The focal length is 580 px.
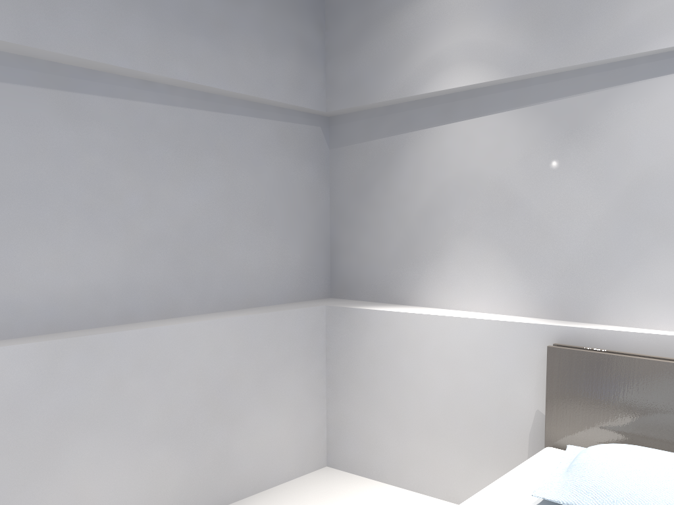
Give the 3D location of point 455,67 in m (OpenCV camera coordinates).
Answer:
(0.57, -0.90, 2.83)

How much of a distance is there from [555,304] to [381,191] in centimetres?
114

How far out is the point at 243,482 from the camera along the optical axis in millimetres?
2854

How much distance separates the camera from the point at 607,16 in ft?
7.78

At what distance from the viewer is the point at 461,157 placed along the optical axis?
9.58ft

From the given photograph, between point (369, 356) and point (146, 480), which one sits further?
point (369, 356)

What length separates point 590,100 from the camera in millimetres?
2491

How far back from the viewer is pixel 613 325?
246cm

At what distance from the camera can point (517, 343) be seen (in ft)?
8.47

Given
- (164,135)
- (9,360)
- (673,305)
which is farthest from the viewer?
(164,135)

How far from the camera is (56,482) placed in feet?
7.37

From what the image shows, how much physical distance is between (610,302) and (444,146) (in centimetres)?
110

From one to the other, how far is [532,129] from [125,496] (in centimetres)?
239

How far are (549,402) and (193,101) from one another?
2.12 m

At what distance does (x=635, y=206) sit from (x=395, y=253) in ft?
4.08

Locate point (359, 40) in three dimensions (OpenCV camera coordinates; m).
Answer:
(0.12, -1.17, 3.21)

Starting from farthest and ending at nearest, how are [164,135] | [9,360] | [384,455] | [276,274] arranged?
1. [276,274]
2. [384,455]
3. [164,135]
4. [9,360]

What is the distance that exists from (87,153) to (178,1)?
81 centimetres

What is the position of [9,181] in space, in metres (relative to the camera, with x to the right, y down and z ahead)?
(-1.26, -0.27, 2.24)

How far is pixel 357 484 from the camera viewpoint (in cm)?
300

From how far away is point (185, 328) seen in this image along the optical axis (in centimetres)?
262

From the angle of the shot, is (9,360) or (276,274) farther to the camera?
(276,274)
